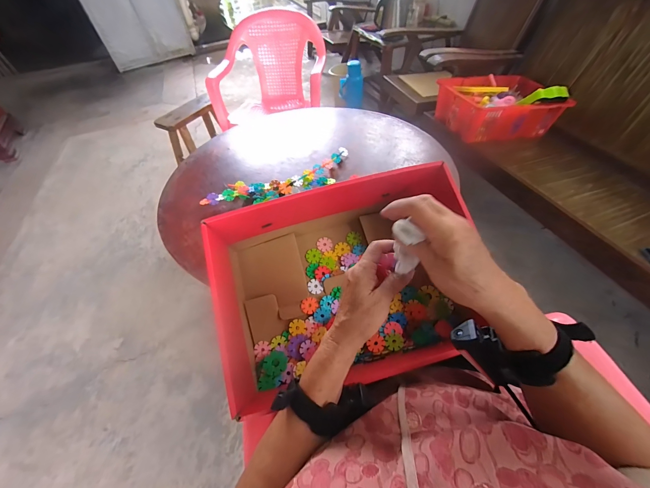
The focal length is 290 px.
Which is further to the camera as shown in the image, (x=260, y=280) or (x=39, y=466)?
(x=39, y=466)

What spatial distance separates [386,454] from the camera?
0.259 metres

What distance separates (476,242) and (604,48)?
4.520 ft

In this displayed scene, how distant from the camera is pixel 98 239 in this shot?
1.414 meters

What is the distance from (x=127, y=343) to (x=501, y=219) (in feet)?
5.364

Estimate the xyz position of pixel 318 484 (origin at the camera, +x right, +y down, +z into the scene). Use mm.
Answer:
(-6, 201, 241)

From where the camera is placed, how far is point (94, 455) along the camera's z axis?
852 millimetres

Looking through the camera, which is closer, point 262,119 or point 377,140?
point 377,140

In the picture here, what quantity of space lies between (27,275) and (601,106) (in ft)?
8.104

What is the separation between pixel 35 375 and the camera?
3.264ft

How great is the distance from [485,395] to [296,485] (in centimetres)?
23.1

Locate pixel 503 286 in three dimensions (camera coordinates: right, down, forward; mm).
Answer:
(160, 38, 259)

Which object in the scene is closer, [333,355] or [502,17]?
[333,355]

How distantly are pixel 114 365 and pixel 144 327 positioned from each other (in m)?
0.149

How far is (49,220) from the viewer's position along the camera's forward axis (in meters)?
1.506

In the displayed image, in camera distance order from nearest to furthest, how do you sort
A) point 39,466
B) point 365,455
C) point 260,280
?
point 365,455
point 260,280
point 39,466

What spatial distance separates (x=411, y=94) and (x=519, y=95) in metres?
0.509

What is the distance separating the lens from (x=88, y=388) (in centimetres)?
97.1

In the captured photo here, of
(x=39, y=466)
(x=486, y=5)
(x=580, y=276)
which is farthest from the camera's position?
(x=486, y=5)

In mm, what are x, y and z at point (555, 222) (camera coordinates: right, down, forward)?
(740, -69, 928)

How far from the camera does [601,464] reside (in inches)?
8.00

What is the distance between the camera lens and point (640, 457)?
0.235 m

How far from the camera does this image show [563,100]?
1.094 meters
